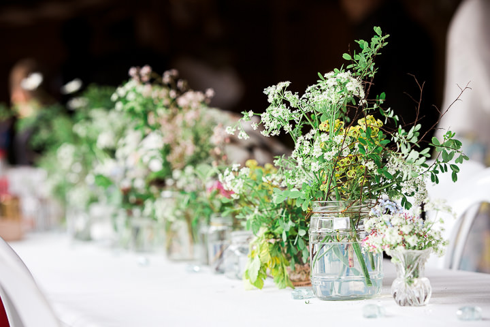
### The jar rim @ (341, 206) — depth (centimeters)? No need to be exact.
It's about 129 centimeters away.

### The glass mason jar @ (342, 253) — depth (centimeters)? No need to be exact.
It's about 129 centimeters away.

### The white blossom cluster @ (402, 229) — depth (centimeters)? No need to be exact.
It's about 122 centimeters away.

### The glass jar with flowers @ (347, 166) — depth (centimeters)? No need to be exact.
It's about 133 centimeters away.

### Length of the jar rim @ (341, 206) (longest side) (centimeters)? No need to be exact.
Somewhere around 9 centimeters.

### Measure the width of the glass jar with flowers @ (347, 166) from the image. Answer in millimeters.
About 327 millimeters across.

